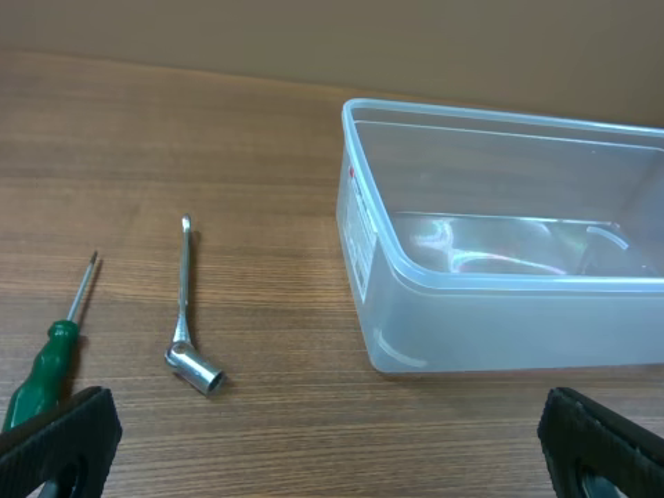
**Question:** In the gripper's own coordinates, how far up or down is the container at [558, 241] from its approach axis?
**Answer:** 10.2 cm down

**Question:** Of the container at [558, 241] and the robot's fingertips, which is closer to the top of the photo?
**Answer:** the container at [558, 241]

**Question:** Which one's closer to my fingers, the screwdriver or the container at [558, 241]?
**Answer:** the screwdriver

